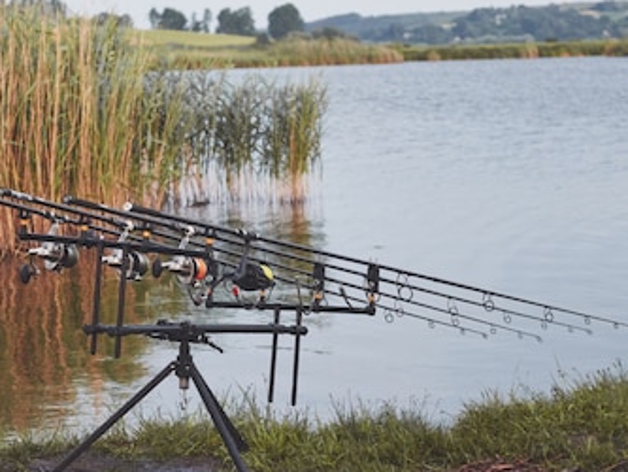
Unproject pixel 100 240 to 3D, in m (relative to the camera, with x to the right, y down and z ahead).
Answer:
(-0.83, 0.02, 6.17)

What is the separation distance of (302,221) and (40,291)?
19.6ft

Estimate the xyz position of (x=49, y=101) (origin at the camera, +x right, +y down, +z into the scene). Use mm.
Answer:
(-2696, -1376, 16213)

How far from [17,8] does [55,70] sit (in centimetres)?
92

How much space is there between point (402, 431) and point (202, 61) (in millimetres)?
16131

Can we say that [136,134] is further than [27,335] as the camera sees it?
Yes

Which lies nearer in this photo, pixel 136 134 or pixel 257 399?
pixel 257 399

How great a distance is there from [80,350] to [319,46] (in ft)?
206

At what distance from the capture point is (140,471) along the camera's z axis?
7.66 meters

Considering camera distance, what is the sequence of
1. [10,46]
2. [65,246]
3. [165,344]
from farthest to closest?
[10,46], [165,344], [65,246]

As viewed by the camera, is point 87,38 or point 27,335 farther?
point 87,38

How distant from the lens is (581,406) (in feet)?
26.2

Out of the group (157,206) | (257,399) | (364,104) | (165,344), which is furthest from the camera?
(364,104)

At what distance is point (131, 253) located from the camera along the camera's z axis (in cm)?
650

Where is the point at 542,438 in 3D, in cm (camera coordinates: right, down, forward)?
(111, 98, 766)

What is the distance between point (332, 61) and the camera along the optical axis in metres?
76.4

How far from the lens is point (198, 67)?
23.2 metres

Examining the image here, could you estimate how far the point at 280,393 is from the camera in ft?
35.2

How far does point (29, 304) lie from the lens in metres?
14.8

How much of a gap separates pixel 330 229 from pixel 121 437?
12348 mm

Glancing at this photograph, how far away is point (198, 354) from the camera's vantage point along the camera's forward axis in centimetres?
1238

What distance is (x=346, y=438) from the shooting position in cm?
785

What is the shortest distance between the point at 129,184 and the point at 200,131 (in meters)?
3.92
